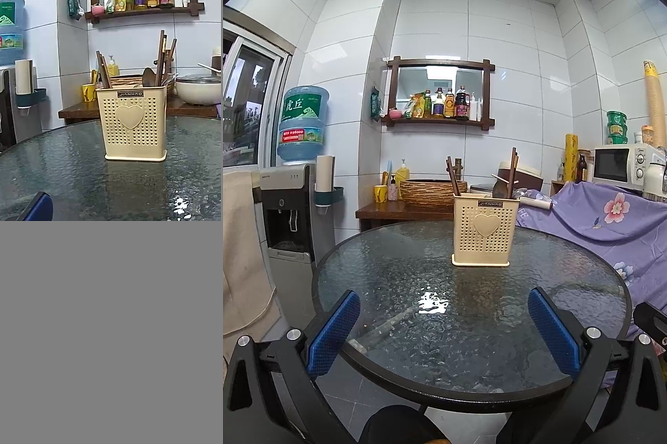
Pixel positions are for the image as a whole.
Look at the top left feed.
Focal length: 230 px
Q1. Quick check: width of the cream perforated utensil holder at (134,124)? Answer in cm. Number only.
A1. 13

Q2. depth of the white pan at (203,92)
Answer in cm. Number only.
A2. 100

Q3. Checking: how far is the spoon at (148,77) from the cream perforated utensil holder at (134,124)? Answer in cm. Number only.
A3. 10

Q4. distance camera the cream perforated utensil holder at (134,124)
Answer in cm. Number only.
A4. 47

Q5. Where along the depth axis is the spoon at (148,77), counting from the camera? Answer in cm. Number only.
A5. 47

